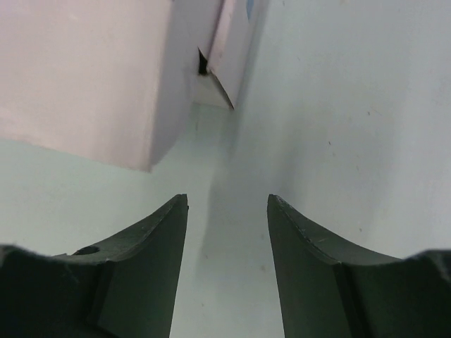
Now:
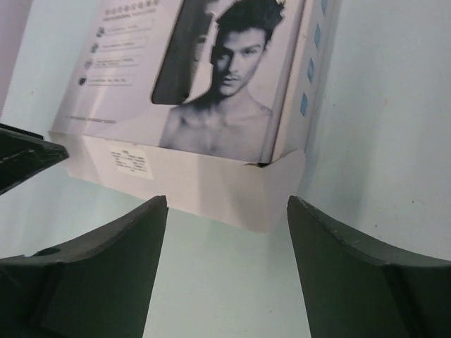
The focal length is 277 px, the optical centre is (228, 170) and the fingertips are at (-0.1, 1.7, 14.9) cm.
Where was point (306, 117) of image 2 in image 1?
[251, 21]
